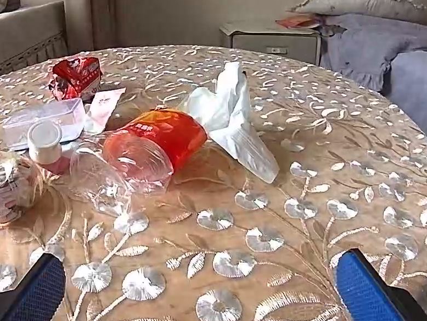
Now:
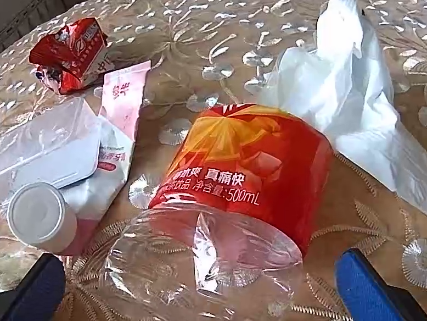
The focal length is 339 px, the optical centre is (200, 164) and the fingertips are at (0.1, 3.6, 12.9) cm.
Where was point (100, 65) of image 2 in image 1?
[93, 90]
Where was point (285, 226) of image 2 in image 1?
[166, 151]
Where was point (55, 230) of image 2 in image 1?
[53, 144]
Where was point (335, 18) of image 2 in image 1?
[227, 74]
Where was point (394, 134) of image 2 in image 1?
[240, 130]
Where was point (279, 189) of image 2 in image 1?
[169, 137]
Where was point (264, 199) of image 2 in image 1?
[160, 137]
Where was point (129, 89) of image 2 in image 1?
[108, 101]
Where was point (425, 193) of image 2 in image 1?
[258, 165]
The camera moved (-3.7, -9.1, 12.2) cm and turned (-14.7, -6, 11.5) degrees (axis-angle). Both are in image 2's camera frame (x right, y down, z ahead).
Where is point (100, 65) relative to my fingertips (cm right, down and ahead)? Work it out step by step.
Same point in image 1: (93, 90)
Lens distortion: large, but it mostly cancels out here
Corrected for the turn = (93, 90) rotated by (14.7, 6, -11.5) degrees = (101, 17)
Disparity in y = 17 - 65 = -48 px
Pixels from centre = 17 - 164 = -147 px
Depth = (focal length * move down - pixels from centre * move ahead) / disparity = (339 * (-9.1) - (-147) * 12.2) / (-48) = (-3084.9 - (-1793.4)) / (-48) = -1291.5 / (-48) = 26.9 cm
Right of the camera ~ -8.5 cm
Down from the camera ~ -8.4 cm
From the fingertips = (right, down, depth) - fingertips = (-8.5, -8.4, 26.9) - (0.1, 3.6, 12.9) = (-8.6, -12.0, 14.0) cm
Between the fingers? no
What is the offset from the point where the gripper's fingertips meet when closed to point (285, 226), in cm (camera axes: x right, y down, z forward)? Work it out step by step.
Same point in image 1: (166, 151)
Lens distortion: small
Corrected for the turn = (166, 151) rotated by (14.7, 6, -11.5) degrees = (190, 66)
Disparity in y = 66 - 226 = -160 px
Pixels from centre = 66 - 164 = -98 px
Depth = (focal length * move down - pixels from centre * move ahead) / disparity = (339 * (-9.1) - (-98) * 12.2) / (-160) = (-3084.9 - (-1195.6)) / (-160) = -1889.3 / (-160) = 11.8 cm
Right of the camera = (x - centre x) * depth / focal length = (285 - 200) * 11.8 / 339 = 3.0 cm
Down from the camera = (y - centre y) * depth / focal length = (226 - 164) * 11.8 / 339 = 2.2 cm
From the fingertips = (right, down, depth) - fingertips = (3.0, 2.2, 11.8) - (0.1, 3.6, 12.9) = (2.9, -1.4, -1.1) cm
Between the fingers? maybe
